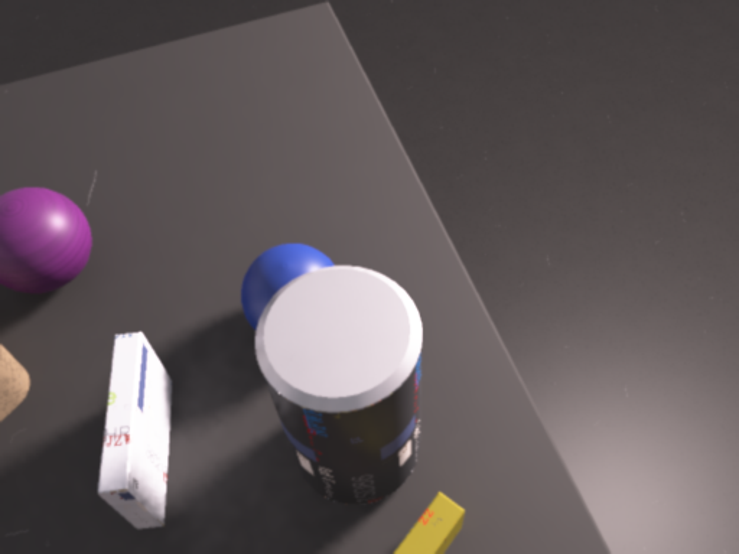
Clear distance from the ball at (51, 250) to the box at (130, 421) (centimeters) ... 7.7
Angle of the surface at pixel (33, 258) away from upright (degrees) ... 28
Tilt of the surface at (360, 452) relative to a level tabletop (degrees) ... 90
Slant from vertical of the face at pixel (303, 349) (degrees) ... 90
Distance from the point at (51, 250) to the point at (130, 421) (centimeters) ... 12.9
